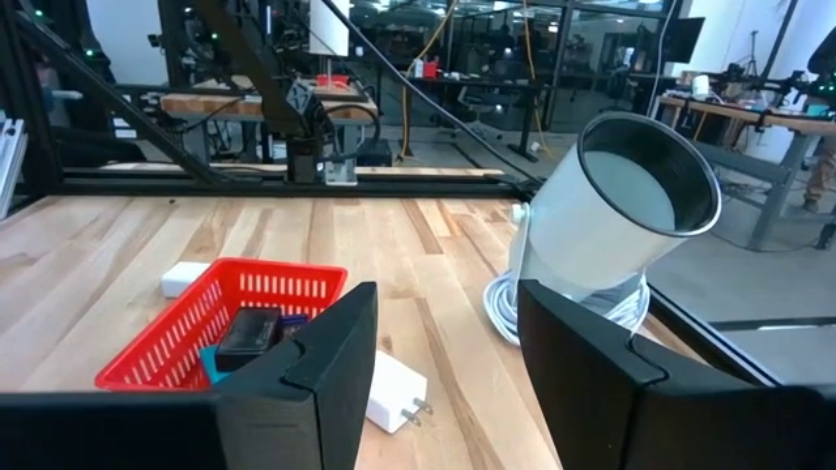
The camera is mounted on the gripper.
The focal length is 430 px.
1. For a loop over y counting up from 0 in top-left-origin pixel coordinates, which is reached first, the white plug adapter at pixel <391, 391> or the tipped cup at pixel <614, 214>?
The tipped cup
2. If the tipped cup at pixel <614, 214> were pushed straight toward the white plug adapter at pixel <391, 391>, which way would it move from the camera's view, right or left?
Left
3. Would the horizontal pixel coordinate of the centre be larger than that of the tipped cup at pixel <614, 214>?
No
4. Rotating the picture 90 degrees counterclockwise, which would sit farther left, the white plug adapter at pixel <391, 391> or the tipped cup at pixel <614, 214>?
The tipped cup
